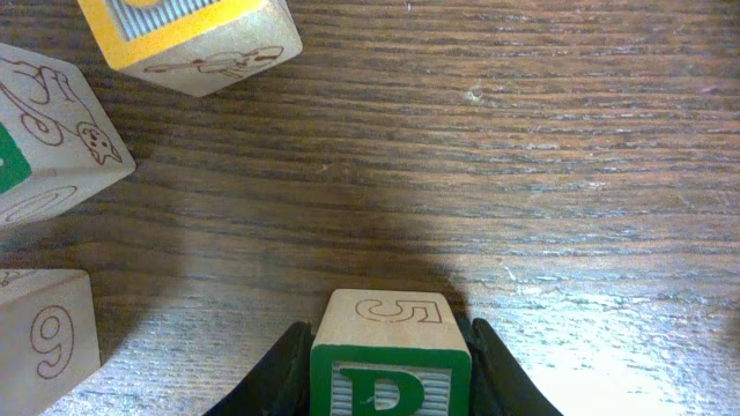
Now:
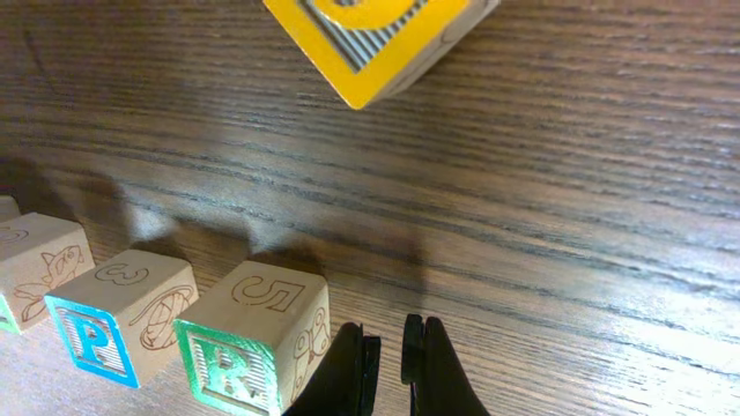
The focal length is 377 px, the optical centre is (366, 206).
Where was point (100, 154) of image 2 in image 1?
out of view
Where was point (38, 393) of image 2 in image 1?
out of view
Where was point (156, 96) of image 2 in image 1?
out of view
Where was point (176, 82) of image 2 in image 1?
out of view
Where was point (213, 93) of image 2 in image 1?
out of view
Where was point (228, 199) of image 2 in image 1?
out of view
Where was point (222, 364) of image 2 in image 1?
out of view
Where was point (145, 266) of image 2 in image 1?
out of view
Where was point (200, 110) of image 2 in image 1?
out of view
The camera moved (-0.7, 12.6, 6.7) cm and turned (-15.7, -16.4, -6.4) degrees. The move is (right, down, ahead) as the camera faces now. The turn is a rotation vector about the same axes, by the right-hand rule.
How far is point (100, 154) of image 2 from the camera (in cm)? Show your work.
Match in image 1: out of view, so can't triangulate
Estimated depth ≈ 12.8 cm
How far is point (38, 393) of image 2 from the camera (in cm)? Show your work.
Match in image 1: out of view, so can't triangulate
Estimated depth ≈ 22.0 cm
